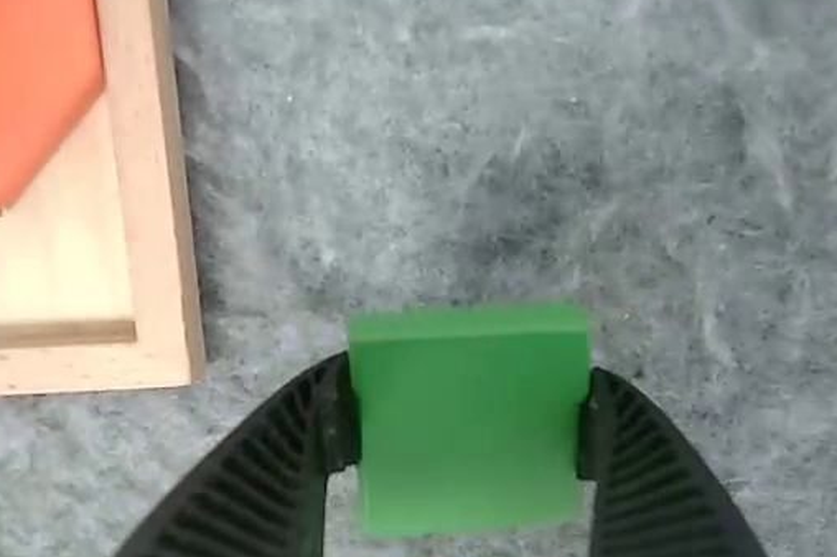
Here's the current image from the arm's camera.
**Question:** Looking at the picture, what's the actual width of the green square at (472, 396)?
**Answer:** around 1.4 in

